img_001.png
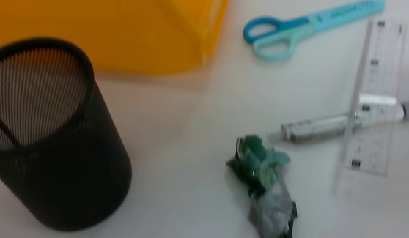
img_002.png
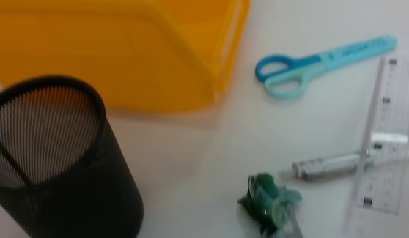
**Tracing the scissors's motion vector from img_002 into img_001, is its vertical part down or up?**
up

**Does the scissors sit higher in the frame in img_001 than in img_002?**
yes

